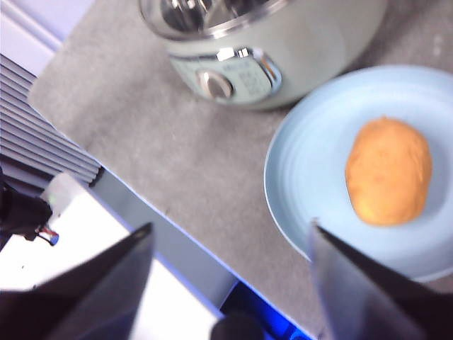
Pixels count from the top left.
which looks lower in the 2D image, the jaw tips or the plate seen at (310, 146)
the jaw tips
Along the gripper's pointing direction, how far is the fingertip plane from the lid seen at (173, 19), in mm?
approximately 269 millimeters
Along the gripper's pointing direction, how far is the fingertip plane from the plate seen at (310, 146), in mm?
approximately 199 millimeters
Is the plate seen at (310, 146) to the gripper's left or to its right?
right
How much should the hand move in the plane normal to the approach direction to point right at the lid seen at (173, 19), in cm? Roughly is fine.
6 centimeters left / 10 centimeters up
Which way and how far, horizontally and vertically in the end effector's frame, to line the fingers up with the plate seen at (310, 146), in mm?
81 millimeters right / 25 millimeters down
